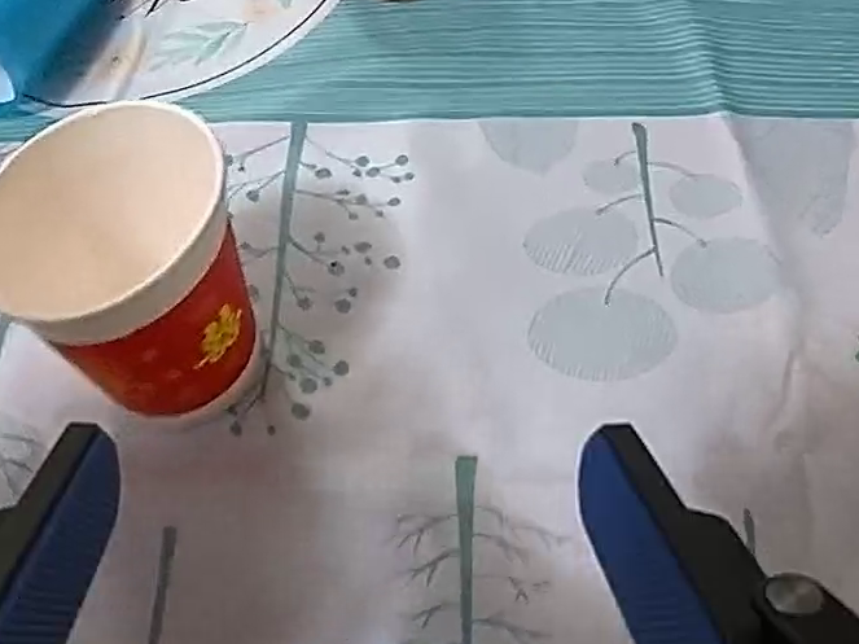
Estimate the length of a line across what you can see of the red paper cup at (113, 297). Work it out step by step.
True span ≈ 8.7 cm
Opposite edges: (77, 111), (136, 413)
Span in the image = √((136 - 77)² + (413 - 111)²) = 308 px
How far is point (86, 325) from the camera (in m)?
0.174
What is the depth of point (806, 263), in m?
0.226
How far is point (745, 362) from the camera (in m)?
0.210
